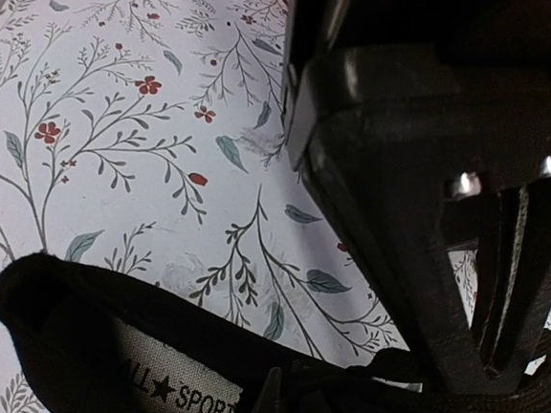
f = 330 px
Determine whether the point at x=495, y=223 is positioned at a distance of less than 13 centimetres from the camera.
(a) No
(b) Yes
b
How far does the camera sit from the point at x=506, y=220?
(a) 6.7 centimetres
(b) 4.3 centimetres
a
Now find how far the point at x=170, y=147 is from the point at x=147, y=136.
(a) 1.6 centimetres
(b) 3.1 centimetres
a
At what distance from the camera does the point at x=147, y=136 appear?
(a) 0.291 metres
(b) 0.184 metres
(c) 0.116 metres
b
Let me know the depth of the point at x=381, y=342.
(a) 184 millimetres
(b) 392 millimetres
a
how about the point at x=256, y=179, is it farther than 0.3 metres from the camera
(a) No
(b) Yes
a
